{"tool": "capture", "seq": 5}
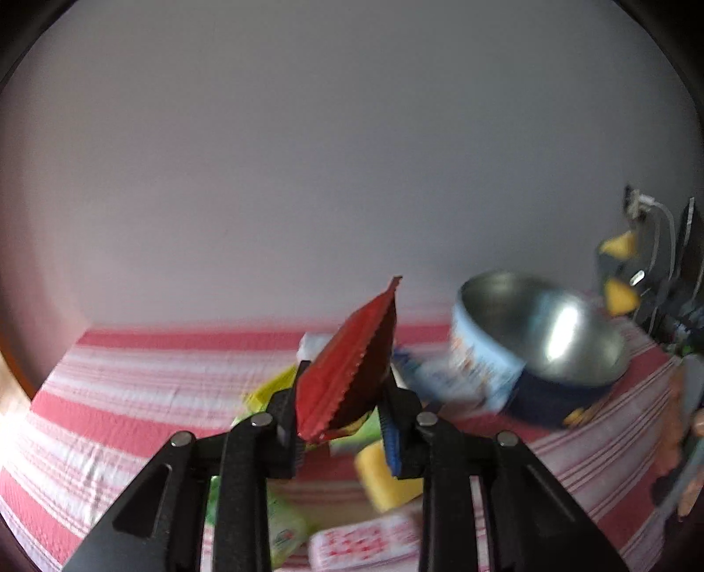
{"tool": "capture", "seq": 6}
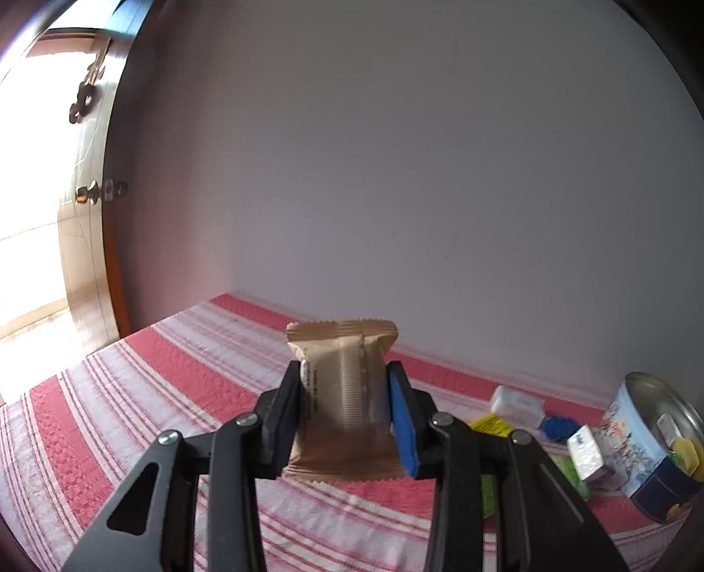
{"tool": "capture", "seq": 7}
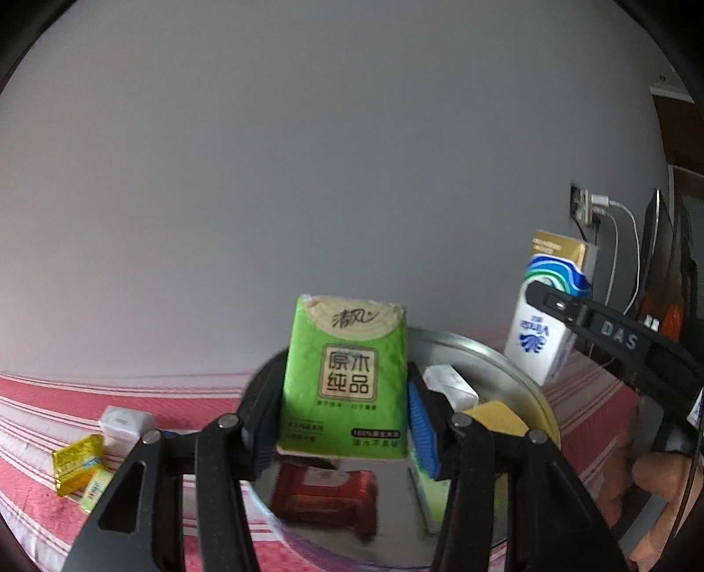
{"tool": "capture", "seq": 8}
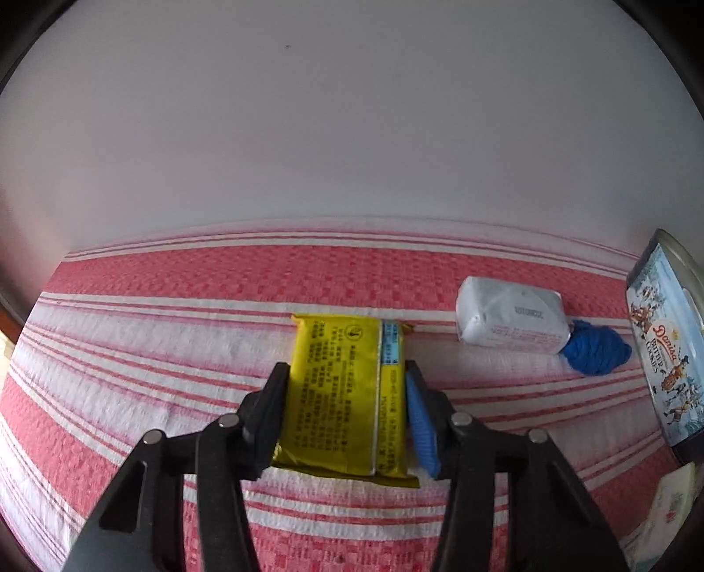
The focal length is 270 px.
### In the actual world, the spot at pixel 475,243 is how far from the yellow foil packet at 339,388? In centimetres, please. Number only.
17.5

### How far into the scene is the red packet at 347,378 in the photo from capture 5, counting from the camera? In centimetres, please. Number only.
8.4

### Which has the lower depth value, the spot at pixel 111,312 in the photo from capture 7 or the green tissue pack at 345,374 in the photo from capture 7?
green tissue pack at 345,374 in the photo from capture 7

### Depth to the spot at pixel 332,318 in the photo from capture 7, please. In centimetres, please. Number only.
10.9

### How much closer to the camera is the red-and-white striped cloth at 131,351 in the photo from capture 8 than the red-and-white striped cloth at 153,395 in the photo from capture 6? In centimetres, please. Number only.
10.6

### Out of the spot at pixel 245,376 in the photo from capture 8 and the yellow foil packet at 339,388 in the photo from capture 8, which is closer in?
yellow foil packet at 339,388 in the photo from capture 8

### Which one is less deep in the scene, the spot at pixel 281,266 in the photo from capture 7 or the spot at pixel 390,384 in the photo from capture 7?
spot at pixel 390,384 in the photo from capture 7

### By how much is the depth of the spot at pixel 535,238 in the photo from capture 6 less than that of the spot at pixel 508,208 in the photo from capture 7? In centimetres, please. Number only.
8.1

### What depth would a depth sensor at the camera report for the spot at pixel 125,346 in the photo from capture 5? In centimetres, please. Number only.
36.0

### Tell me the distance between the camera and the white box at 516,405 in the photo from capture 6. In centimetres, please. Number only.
25.1

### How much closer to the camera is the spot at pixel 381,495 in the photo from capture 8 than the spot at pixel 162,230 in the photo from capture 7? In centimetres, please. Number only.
15.9

